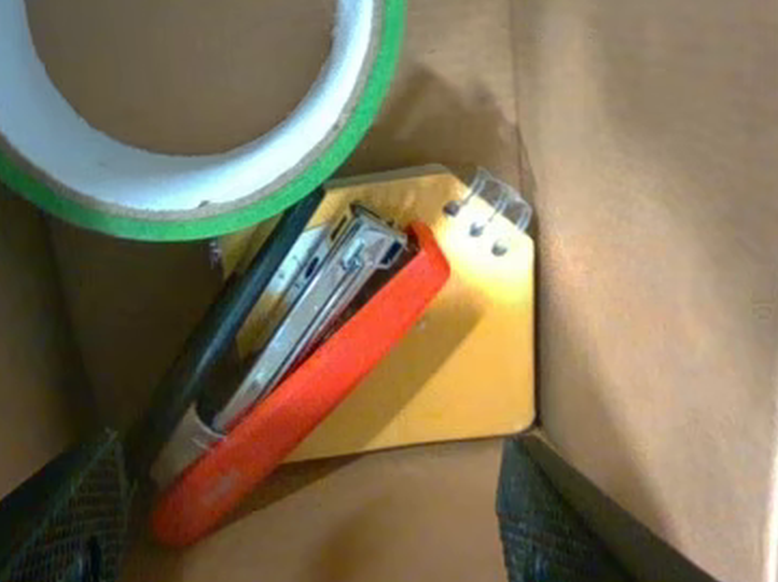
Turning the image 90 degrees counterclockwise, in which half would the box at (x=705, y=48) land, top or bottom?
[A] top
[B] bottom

[A] top

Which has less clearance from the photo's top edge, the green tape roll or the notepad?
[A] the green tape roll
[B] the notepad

[A] the green tape roll

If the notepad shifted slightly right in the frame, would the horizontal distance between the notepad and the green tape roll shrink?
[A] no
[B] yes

[A] no

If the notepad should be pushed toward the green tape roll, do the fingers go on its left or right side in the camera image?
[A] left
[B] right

[B] right

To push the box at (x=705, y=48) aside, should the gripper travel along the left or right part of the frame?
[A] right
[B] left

[A] right

